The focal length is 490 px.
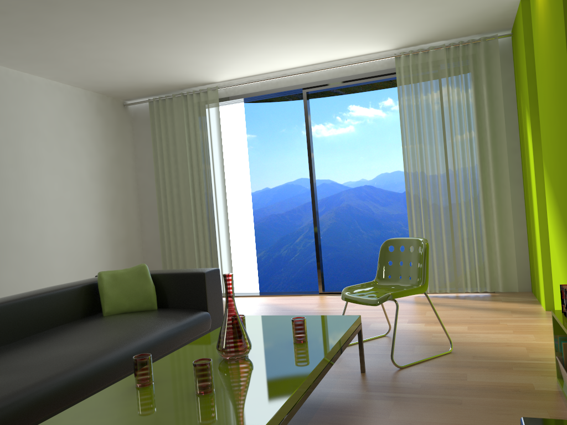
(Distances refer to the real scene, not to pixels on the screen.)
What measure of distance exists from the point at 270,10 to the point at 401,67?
1.87 metres

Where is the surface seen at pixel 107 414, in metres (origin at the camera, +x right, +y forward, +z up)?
(-0.63, 1.75, -0.72)

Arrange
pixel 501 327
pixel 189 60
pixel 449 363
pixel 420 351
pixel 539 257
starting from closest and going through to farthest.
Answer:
1. pixel 449 363
2. pixel 420 351
3. pixel 501 327
4. pixel 539 257
5. pixel 189 60

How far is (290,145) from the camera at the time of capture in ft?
39.3

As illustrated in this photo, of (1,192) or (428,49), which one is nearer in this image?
(1,192)

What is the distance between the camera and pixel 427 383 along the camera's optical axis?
2.72 meters

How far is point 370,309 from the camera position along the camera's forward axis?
4.75m

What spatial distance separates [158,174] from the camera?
20.8 ft

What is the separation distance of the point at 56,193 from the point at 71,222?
366mm

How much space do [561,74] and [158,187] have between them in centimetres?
479

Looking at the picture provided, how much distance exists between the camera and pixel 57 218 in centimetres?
525

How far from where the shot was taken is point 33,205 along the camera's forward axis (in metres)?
4.97

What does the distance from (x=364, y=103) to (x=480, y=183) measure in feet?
23.2

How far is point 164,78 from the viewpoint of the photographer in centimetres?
558

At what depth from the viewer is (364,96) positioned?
11.7 meters

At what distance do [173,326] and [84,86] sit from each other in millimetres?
3657

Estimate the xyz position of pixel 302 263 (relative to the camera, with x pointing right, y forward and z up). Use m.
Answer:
(0.45, 11.97, -1.24)

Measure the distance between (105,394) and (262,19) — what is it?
10.6ft

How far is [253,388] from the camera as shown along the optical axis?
6.23 ft

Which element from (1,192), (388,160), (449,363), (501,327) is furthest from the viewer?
(388,160)

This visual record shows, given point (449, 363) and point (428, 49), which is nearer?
point (449, 363)

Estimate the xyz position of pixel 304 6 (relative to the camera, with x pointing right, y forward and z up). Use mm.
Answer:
(166, 3919, 1646)

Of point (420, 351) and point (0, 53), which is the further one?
point (0, 53)
